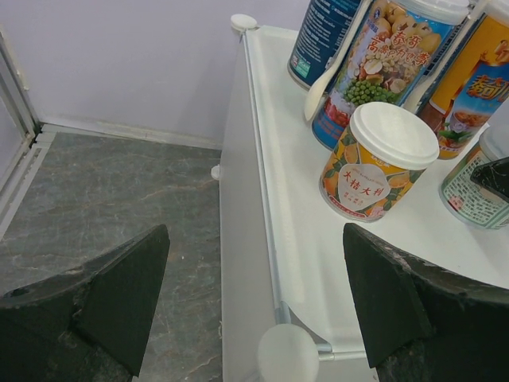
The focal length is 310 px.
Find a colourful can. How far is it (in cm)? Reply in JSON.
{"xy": [386, 147], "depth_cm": 20.5}
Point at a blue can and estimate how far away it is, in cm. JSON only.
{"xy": [328, 19], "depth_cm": 30.4}
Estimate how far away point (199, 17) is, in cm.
49.4
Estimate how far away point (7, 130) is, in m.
0.59
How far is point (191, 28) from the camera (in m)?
0.51
